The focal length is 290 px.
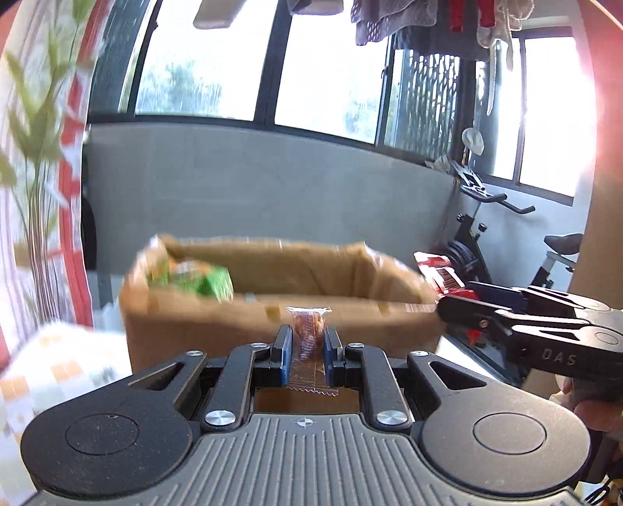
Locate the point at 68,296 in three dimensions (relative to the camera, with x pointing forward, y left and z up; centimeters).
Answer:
(55.4, 60.2, -8.3)

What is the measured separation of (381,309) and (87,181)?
1462 millimetres

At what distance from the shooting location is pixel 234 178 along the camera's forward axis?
53.34 inches

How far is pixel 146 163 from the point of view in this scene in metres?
1.178

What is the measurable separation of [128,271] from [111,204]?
35.7cm

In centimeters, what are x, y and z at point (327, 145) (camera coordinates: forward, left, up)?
(145.9, -11.3, 62.6)

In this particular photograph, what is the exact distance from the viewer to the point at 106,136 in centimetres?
105.8

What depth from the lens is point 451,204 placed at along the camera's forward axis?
1.831 meters

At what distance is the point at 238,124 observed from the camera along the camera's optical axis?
1379mm

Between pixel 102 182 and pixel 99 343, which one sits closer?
pixel 99 343

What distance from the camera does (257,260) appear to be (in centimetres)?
38.7

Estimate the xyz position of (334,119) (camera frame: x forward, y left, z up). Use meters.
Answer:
(1.569, -0.170, 0.851)

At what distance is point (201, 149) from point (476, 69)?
213.7 cm

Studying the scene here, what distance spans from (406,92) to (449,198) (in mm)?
815

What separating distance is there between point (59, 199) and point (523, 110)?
2365mm

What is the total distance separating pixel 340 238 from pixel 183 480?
1.654 meters

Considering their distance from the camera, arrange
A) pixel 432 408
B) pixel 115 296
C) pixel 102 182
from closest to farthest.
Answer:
pixel 432 408 < pixel 115 296 < pixel 102 182

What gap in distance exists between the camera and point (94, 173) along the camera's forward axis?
3.561ft

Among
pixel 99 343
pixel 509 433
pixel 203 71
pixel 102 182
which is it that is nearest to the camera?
pixel 509 433

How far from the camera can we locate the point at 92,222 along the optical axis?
104.1cm

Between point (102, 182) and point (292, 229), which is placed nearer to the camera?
point (102, 182)

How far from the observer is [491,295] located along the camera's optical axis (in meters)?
0.195

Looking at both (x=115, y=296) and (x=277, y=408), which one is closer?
(x=277, y=408)
